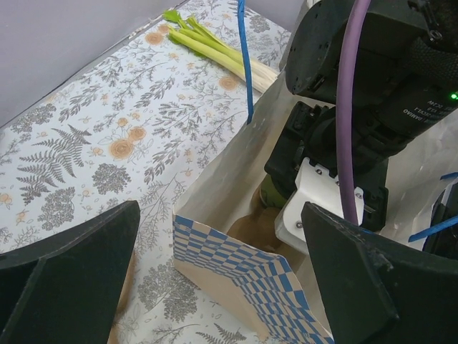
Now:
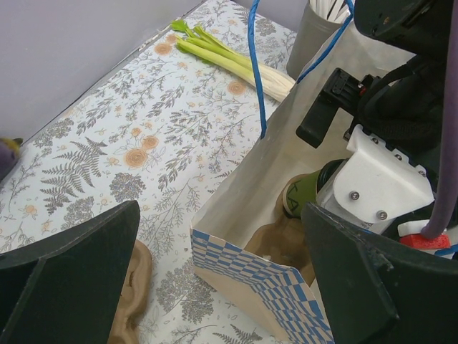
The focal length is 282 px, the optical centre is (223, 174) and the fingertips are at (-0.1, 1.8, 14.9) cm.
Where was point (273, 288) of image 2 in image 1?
[256, 280]
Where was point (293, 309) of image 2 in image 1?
[276, 301]
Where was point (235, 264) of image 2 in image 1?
[219, 254]
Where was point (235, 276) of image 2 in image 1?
[216, 269]
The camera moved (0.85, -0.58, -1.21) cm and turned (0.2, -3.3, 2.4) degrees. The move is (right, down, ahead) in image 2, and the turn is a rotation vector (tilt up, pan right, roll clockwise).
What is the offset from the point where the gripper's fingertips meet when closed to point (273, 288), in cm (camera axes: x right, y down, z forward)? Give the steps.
Same point in image 1: (256, 280)
Lens distortion: small
Corrected for the turn = (256, 280) rotated by (-0.2, 3.3, -2.4) degrees = (277, 280)
Disparity in y = 280 - 288 = -8 px, too small to triangulate
Depth ≈ 23.1 cm
Right of the camera = (x - centre x) · depth / focal length = (273 - 223) · 23.1 / 282 = 4.1 cm
Down from the camera = (y - centre y) · depth / focal length = (288 - 174) · 23.1 / 282 = 9.3 cm
Offset = (right, down, depth) - fingertips = (4.1, 9.3, 23.1) - (-0.1, 1.8, 14.9) = (4.2, 7.5, 8.2) cm
Is that point where the fingertips would close? no
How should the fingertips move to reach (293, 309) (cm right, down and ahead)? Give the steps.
Same point in image 1: (276, 301)
Lens distortion: small
Corrected for the turn = (276, 301) rotated by (-0.2, 3.3, -2.4) degrees = (299, 301)
Disparity in y = 301 - 309 = -8 px, too small to triangulate
Depth ≈ 23.6 cm
Right of the camera ≈ 6.0 cm
Down from the camera ≈ 11.4 cm
Offset = (right, down, depth) - fingertips = (6.0, 11.4, 23.6) - (-0.1, 1.8, 14.9) = (6.1, 9.6, 8.7) cm
Is that point where the fingertips would close? no
